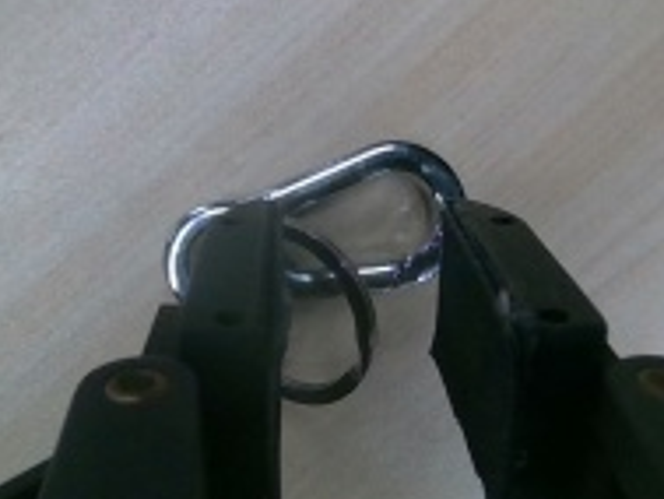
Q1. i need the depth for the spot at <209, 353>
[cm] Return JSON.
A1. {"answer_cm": 7.3}

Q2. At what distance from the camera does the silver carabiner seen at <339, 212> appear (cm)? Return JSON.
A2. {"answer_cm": 12.6}

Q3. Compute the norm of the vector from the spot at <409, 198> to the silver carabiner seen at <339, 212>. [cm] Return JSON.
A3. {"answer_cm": 1.2}

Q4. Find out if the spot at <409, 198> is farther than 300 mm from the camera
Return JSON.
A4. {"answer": false}

